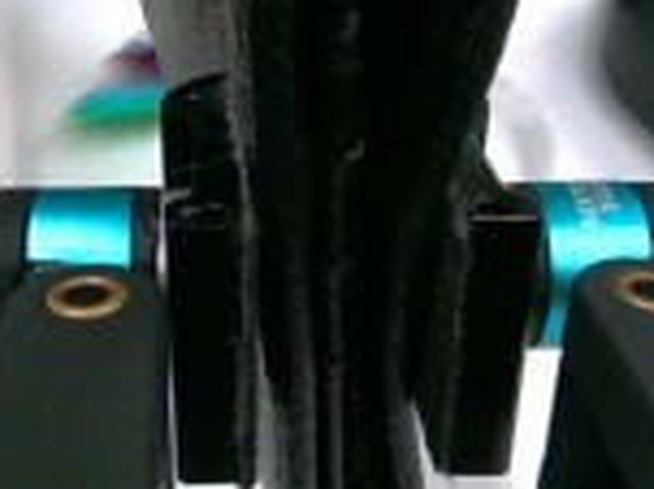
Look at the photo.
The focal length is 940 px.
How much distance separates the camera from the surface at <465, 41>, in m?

0.074

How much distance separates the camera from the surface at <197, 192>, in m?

0.085

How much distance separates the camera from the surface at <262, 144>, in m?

0.077

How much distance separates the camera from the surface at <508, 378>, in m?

0.091

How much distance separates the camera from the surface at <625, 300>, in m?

0.079

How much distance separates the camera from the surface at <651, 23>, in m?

0.375

